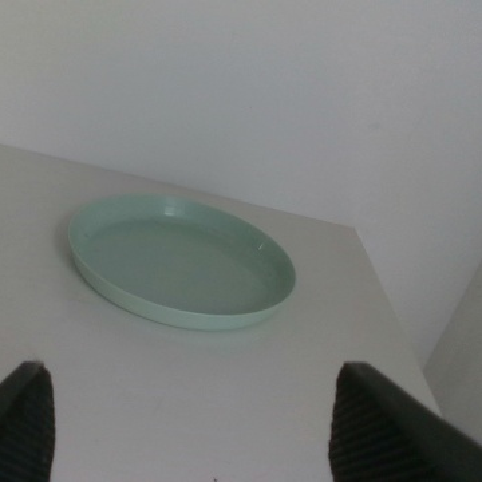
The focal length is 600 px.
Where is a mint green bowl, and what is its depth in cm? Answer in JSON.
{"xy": [176, 260], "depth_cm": 50.8}
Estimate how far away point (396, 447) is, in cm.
9.1
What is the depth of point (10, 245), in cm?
47.2
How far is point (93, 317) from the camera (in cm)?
41.2
